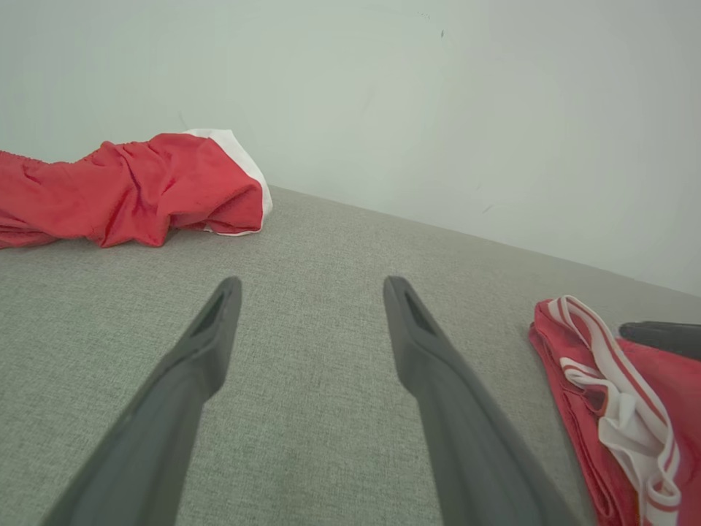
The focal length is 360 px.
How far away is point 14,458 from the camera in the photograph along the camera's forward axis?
0.459 ft

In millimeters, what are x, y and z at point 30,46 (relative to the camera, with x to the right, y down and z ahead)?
(-565, -389, 551)

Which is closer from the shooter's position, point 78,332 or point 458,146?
point 78,332

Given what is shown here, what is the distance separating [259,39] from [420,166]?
33.9cm

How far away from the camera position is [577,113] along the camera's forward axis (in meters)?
0.606

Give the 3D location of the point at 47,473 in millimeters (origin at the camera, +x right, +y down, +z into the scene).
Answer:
(-142, 99, 141)

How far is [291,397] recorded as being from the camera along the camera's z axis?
0.205 meters

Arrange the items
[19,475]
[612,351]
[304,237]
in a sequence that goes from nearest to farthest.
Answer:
[19,475] < [612,351] < [304,237]

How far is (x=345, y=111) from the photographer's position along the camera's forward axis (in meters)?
0.605

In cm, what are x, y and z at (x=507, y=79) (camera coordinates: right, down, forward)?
(24.2, -28.7, 58.4)

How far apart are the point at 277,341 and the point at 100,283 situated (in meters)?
0.138

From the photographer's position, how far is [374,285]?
31.5 centimetres

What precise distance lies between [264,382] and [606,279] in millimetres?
483

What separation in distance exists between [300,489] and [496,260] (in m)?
0.352

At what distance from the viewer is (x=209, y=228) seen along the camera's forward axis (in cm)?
31.9

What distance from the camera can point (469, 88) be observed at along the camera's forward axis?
590mm

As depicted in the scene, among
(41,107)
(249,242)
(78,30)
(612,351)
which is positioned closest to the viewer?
(612,351)

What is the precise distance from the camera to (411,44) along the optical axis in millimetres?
564

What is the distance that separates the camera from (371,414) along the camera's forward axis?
21.1 centimetres

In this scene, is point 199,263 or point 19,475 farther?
point 199,263

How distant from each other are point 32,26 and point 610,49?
0.942m

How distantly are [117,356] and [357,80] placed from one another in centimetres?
54.7

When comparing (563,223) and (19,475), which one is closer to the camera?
(19,475)
